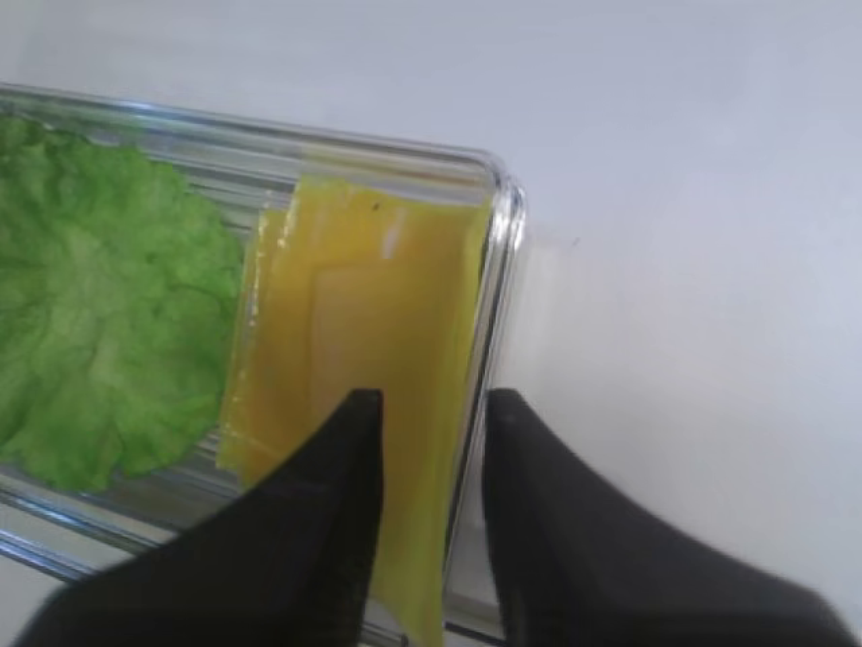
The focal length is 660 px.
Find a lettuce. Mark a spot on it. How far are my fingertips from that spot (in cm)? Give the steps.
Where the fingertips would meet: pixel (432, 438), depth ≈ 12.2 cm
Lettuce: pixel (121, 263), depth ≈ 22.7 cm
Ahead = object depth − fingertip depth = 22.7 − 12.2 = 10.5 cm
Right of the fingertips ≈ -10.7 cm
Down from the fingertips ≈ -3.9 cm
Distance = √(ahead² + right² + down²) = √(10.5² + (-10.7)² + (-3.9)²) = 15.5 cm
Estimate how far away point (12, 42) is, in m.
0.289
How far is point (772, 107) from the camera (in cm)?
20.0
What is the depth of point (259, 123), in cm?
24.4
